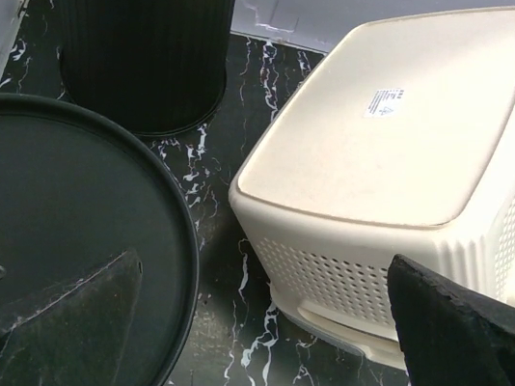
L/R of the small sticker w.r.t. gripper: Right
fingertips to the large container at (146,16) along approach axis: 32.4 centimetres
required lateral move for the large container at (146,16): Left
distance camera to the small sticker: 39.2 centimetres
